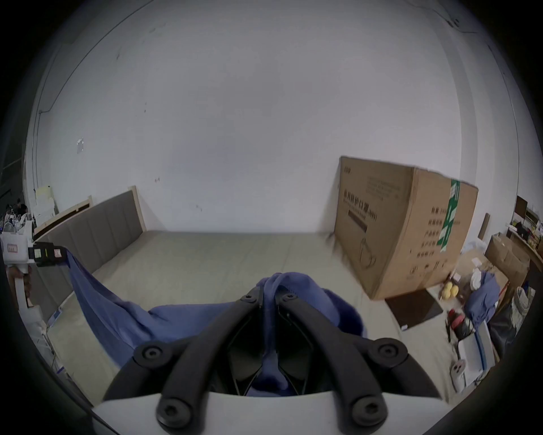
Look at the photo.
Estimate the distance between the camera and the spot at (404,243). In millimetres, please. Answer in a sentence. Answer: The picture puts the spot at (404,243) at a depth of 396 millimetres.
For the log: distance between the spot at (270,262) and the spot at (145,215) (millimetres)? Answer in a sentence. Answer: From the spot at (270,262) to the spot at (145,215) it is 1117 millimetres.
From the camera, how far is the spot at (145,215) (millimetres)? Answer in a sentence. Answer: Measured from the camera, the spot at (145,215) is 1071 millimetres away.
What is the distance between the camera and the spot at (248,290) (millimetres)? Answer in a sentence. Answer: The picture puts the spot at (248,290) at a depth of 587 millimetres.
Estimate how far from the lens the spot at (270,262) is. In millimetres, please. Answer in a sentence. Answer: From the lens, the spot at (270,262) is about 756 millimetres away.
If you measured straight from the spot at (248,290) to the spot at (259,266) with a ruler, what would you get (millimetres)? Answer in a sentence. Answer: The spot at (248,290) and the spot at (259,266) are 161 millimetres apart.
